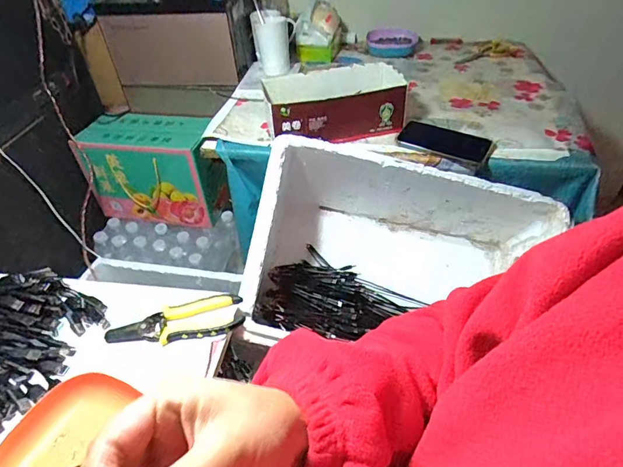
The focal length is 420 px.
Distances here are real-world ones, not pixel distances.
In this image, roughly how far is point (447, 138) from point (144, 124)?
726 millimetres

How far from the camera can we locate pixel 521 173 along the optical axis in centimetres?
75.1

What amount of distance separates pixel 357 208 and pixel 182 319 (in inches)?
16.79

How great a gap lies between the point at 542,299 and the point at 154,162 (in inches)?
36.92

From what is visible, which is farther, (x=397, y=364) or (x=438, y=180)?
(x=438, y=180)

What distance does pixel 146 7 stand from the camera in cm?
107.1

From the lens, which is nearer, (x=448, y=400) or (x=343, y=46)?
(x=448, y=400)

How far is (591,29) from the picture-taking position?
737mm

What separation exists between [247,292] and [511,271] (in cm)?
39.4

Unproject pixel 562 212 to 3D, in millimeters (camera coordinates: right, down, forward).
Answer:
(420, -35, 709)

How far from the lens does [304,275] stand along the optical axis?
757 mm

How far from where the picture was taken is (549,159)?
0.774m

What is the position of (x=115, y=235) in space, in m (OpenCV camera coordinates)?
(-0.518, 0.005, 1.123)

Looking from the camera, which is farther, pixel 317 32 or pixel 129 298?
pixel 317 32

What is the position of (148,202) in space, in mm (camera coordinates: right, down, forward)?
(-420, -79, 1092)

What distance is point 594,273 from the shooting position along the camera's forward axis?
0.226 metres

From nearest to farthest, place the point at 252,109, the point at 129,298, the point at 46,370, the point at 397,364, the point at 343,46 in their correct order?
the point at 397,364
the point at 46,370
the point at 129,298
the point at 252,109
the point at 343,46

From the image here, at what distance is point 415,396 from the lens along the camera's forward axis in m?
0.290

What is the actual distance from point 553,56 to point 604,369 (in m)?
0.841

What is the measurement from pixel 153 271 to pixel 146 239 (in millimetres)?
125

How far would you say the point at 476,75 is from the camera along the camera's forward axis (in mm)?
1010

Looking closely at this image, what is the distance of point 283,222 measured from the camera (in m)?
0.848

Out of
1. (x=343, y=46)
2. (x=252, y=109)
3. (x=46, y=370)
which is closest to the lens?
(x=46, y=370)
